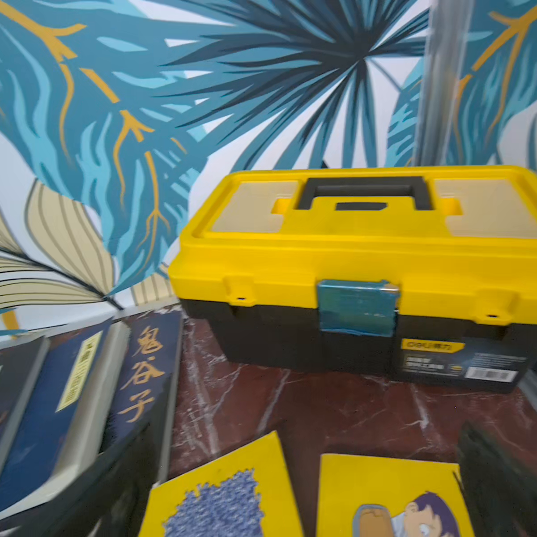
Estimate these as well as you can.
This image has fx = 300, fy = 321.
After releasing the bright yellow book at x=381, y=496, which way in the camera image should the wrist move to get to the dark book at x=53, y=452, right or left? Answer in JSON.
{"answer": "left"}
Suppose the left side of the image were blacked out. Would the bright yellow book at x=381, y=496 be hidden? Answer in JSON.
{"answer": "no"}
